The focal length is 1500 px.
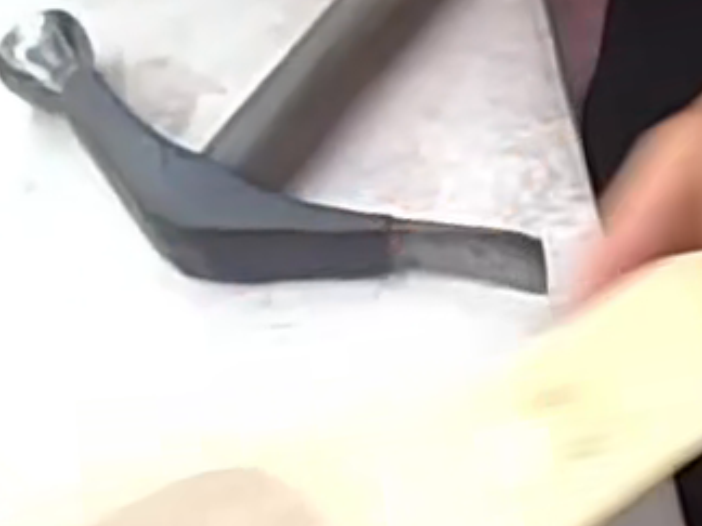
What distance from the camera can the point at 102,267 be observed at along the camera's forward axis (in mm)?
431

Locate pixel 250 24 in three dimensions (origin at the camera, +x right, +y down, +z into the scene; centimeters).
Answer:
(-3.0, -7.3, 46.5)

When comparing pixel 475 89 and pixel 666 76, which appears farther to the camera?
pixel 666 76

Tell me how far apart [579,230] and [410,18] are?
8.9 centimetres

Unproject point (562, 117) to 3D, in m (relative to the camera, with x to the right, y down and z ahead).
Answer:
(0.061, -0.042, 0.427)

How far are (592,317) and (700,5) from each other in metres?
0.547

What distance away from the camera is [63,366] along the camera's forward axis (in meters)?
0.407

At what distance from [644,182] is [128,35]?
0.195 m

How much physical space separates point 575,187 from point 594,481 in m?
0.113

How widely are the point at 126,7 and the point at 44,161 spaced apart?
5.8 centimetres

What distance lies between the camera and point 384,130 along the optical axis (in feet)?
1.419

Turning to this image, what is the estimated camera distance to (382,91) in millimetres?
440

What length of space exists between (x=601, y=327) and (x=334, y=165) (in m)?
0.115

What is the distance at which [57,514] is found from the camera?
373 mm

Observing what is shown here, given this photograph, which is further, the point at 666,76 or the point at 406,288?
the point at 666,76

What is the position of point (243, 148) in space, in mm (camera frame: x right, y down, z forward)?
(-29, -31, 413)

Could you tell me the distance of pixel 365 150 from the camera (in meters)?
0.429

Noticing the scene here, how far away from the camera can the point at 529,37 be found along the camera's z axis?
0.448 metres

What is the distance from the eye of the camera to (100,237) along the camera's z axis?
438 millimetres

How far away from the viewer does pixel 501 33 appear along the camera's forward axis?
448 millimetres
